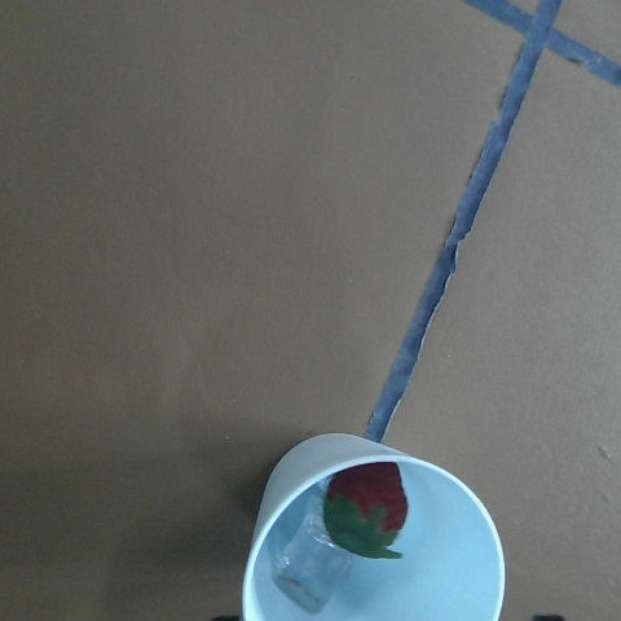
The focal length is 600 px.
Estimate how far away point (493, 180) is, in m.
0.27
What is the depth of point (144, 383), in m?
0.24
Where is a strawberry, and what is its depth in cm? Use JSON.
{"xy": [365, 503], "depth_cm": 23.7}
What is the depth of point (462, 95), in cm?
26.3
